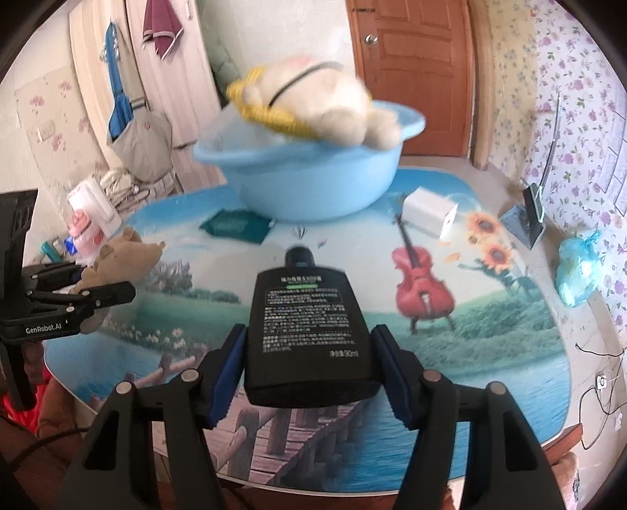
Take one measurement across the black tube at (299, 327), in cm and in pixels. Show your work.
True size ≈ 5.2 cm
Opposite edges: (248, 327), (367, 327)
Size in the image = 367 − 248 = 119 px
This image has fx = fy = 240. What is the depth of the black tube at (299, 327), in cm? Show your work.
Distance = focal length × true size / size in the image = 240 × 5.2 / 119 = 10.5 cm
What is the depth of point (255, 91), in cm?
11.1
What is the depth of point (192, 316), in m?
0.18
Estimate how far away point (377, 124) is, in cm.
10.3
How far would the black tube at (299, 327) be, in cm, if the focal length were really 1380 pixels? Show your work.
Distance = focal length × true size / size in the image = 1380 × 5.2 / 119 = 60.3 cm
